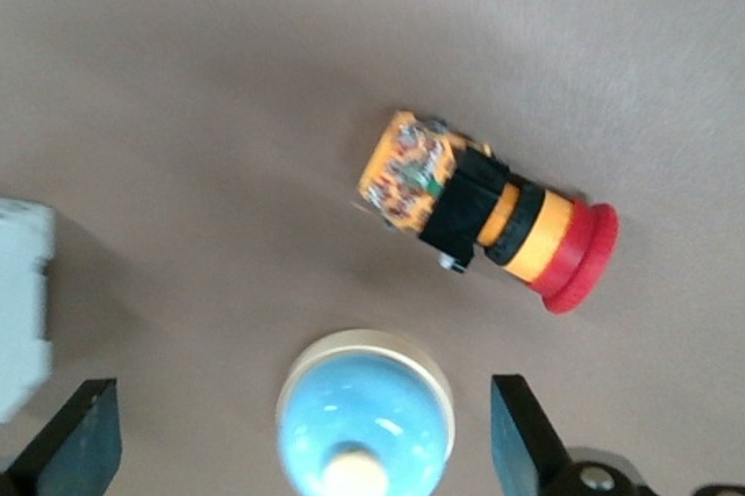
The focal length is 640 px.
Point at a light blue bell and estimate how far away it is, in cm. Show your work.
Pixel: (362, 421)
Edges: (275, 427), (454, 427)
Span in pixels = 454 - 275 = 179 px
True span ≈ 6.1 cm
Depth = focal length · true span / span in pixels = 640 · 6.1 / 179 = 21.8 cm
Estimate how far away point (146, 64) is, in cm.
22.7
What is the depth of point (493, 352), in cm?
22.9
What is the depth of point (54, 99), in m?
0.23
